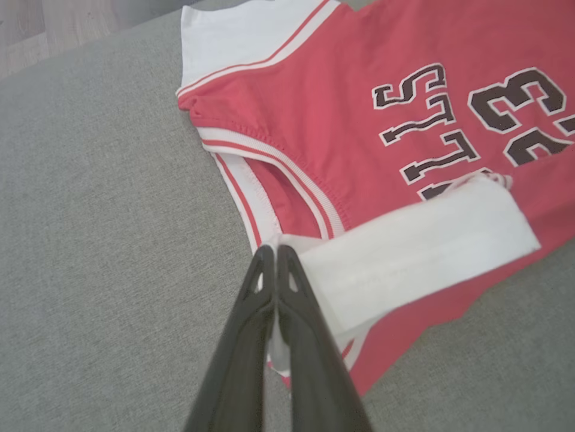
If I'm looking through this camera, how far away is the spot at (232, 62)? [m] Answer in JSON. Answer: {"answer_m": 0.251}
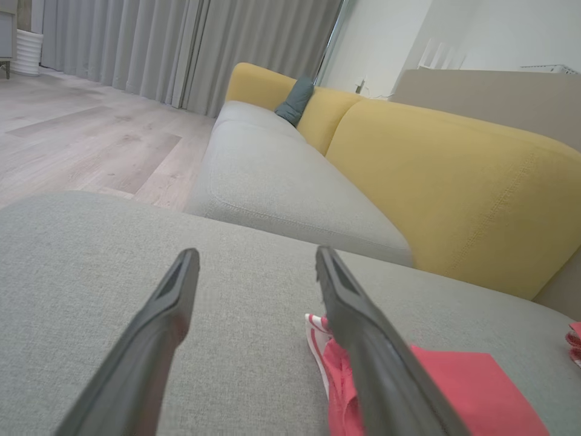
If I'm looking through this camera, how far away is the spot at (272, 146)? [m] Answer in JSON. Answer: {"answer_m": 1.137}
